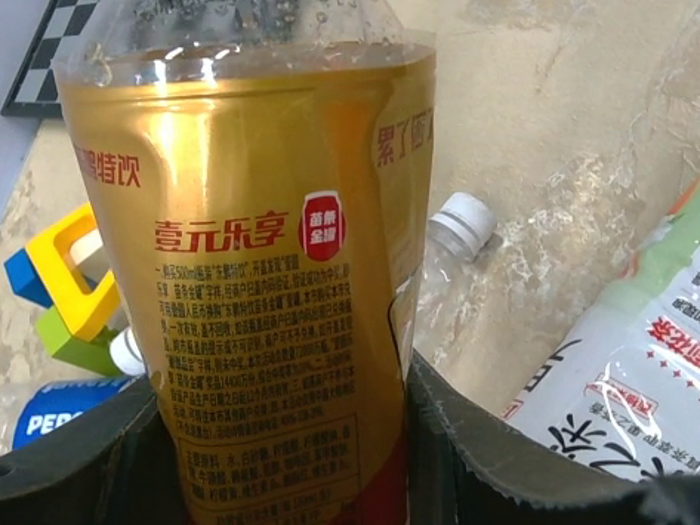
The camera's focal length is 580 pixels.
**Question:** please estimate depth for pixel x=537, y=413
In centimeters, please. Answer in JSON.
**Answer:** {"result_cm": 21.6}

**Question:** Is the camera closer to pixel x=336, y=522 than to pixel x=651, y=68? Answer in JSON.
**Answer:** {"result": true}

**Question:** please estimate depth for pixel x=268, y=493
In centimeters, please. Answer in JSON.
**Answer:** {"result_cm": 8.9}

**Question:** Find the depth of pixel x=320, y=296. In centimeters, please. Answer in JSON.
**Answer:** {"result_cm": 8.2}

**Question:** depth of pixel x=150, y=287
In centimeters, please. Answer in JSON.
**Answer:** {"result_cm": 8.1}

